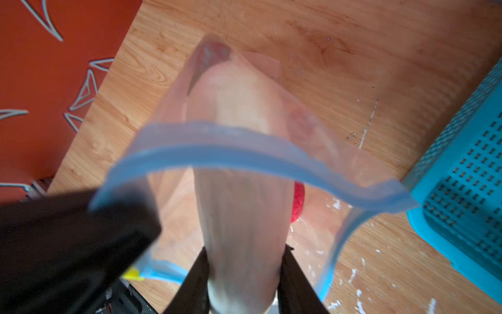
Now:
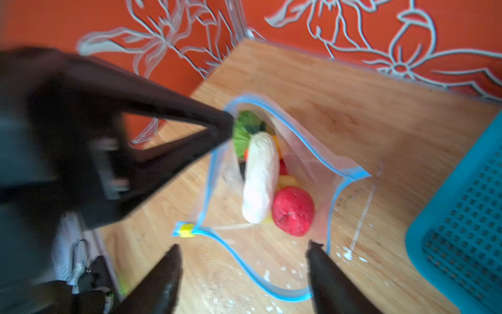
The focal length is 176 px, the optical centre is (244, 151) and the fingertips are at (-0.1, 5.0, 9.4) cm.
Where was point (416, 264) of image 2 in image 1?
[415, 225]
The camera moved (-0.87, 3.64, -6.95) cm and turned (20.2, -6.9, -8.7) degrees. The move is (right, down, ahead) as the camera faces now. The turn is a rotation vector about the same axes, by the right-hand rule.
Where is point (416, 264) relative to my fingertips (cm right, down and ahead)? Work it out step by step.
In image 1: (415, 225)
Lens distortion: small
Without the rotation = (415, 225) rotated by (-20.2, 6.9, 8.7) degrees = (507, 385)
Disparity in y = 385 - 264 = 121 px
Pixels from centre = 385 - 151 = 234 px
Depth = (focal length * move down - pixels from centre * move ahead) / disparity = (176 * 3.64 - 234 * (-6.95)) / 121 = (640.64 - (-1626.3)) / 121 = 2266.94 / 121 = 18.7 cm
Right of the camera ≈ 18.3 cm
Down from the camera ≈ 11.3 cm
From the fingertips = (right, down, depth) - fingertips = (18.3, 11.3, 18.7) - (-0.1, 5.0, 9.4) = (18.4, 6.3, 9.3) cm
Would closing now pinch that exact spot? no
